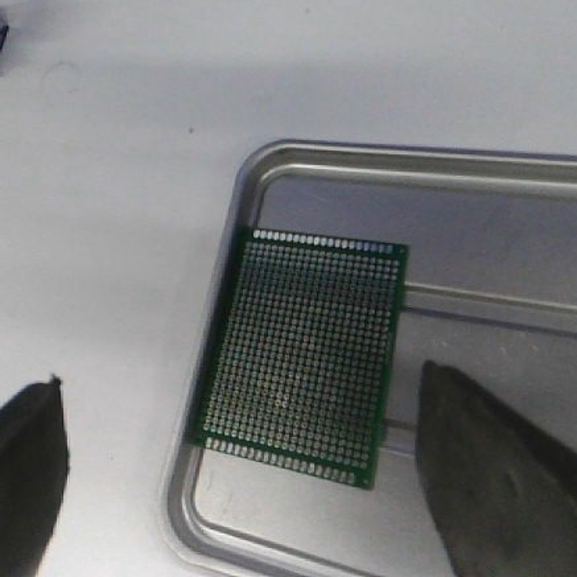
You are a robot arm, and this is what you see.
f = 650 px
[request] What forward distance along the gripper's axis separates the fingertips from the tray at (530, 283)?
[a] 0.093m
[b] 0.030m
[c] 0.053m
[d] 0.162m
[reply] a
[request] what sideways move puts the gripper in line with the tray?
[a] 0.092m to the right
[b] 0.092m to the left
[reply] a
